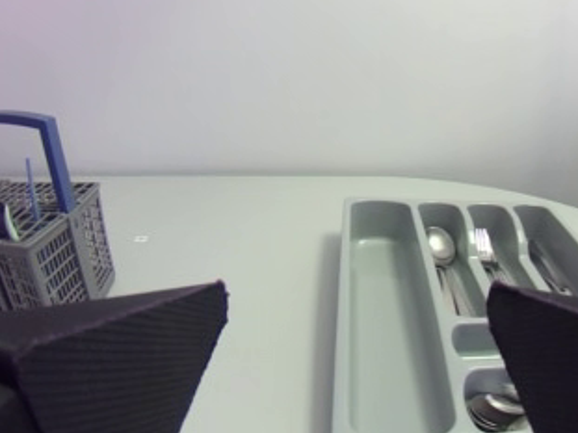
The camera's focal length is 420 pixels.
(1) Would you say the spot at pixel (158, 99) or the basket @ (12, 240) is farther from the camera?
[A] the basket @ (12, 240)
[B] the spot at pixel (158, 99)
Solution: B
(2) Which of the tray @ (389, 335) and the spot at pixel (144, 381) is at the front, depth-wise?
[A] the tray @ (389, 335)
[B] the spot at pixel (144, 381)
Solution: B
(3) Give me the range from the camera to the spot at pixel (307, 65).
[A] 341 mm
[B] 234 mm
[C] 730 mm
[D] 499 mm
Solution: C
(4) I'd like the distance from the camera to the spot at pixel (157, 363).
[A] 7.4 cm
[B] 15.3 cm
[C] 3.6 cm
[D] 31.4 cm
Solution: A
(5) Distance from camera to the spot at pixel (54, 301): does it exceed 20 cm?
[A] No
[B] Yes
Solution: B
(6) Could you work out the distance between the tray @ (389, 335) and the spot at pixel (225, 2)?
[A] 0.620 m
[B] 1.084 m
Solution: A
